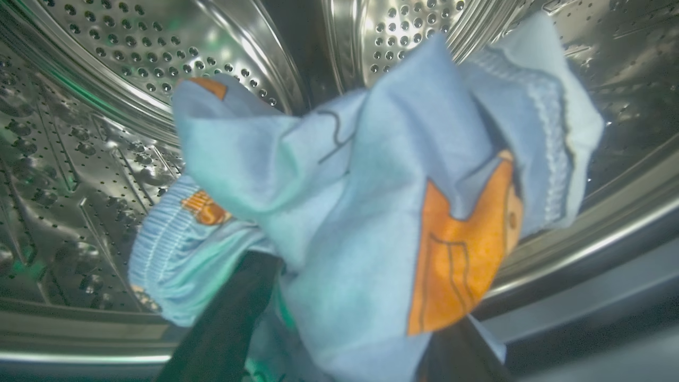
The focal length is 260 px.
What's the z-distance of point (621, 83) from the camera, in metres? Leave out the unit. Answer: 0.227
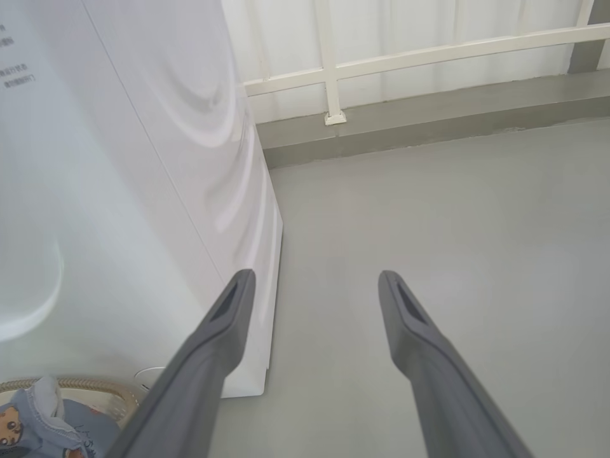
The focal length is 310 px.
What's the z-distance of point (219, 270) from the camera, in metres? Leave out the unit. Answer: 0.363
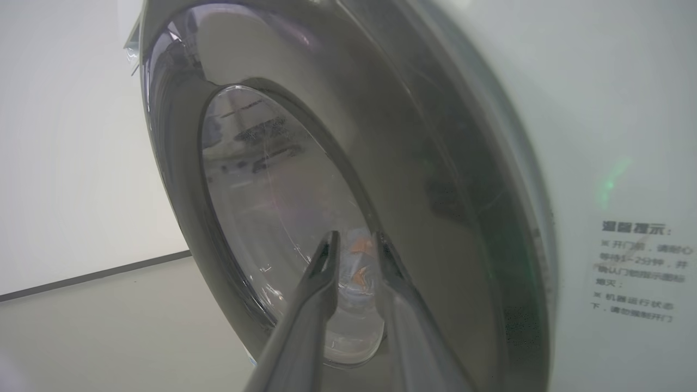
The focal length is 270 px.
What's the z-distance of point (524, 62) from the camera, in metres? Leave out the unit. Answer: 0.077
